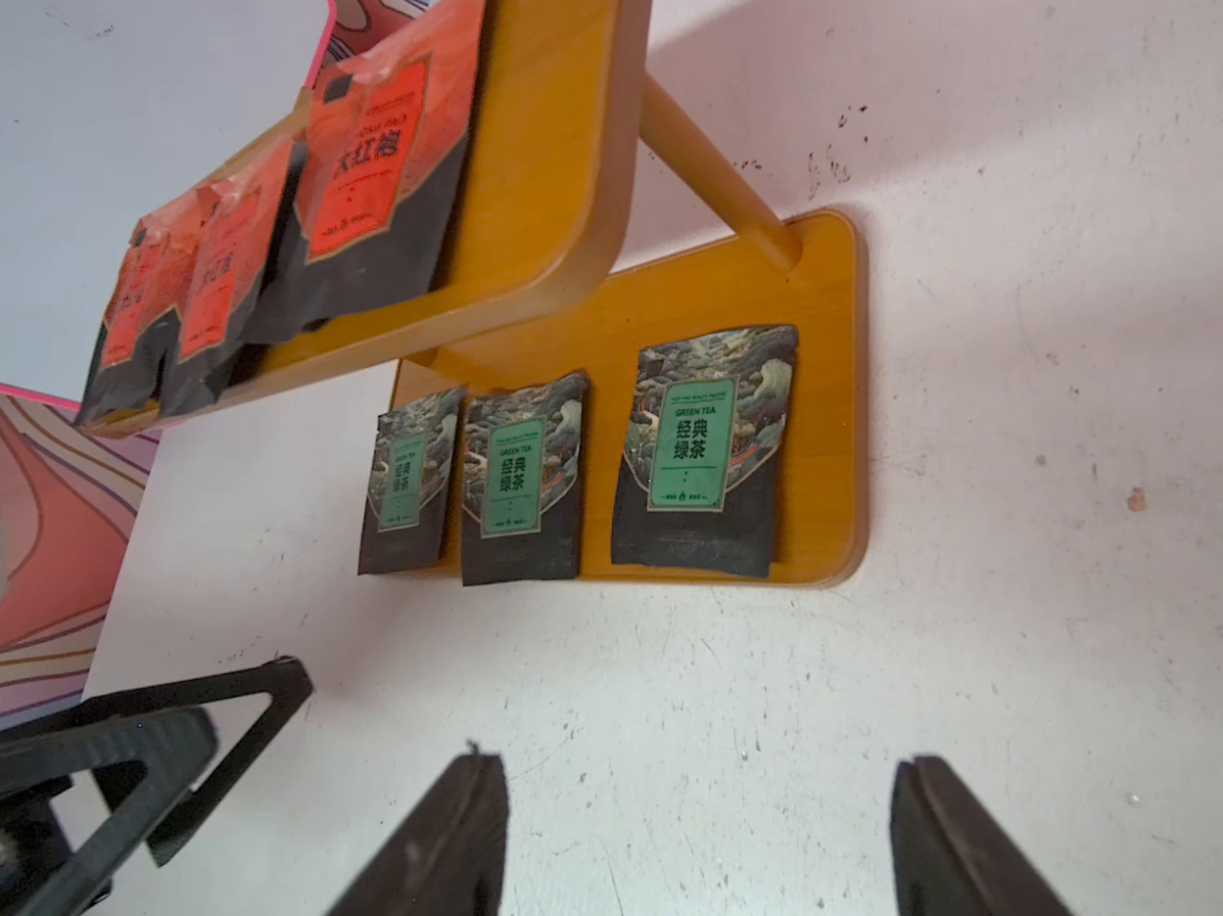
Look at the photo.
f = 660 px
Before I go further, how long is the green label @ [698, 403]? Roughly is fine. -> approximately 2 inches
